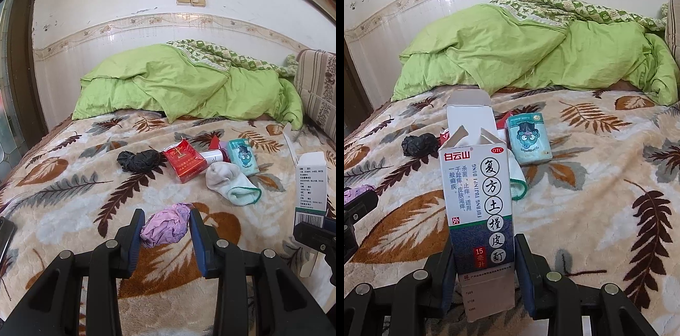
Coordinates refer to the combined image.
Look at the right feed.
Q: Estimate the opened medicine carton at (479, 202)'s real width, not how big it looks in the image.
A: 3.4 centimeters
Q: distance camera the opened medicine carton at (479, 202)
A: 10.0 centimeters, roughly.
